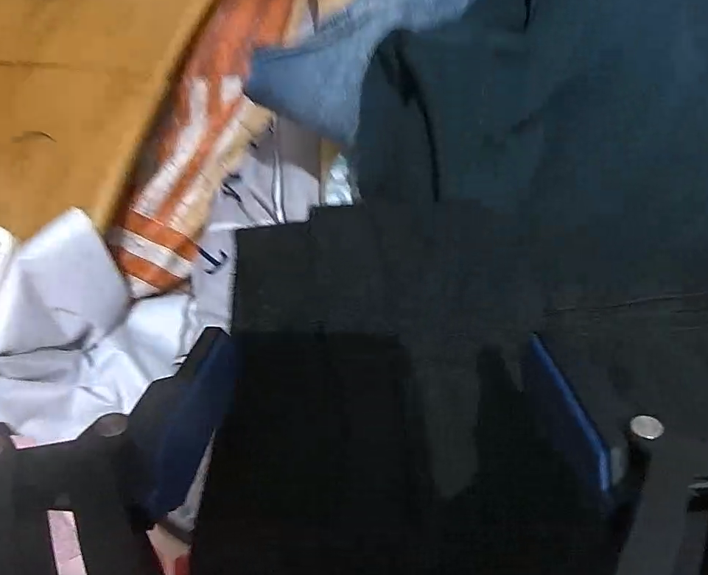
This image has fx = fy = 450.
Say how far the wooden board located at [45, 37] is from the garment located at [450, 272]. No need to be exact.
Roughly 13 inches
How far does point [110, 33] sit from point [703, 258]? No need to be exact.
Roughly 14 inches
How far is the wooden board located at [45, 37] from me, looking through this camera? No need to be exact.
Roughly 9 inches
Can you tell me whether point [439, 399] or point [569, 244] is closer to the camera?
Point [439, 399]
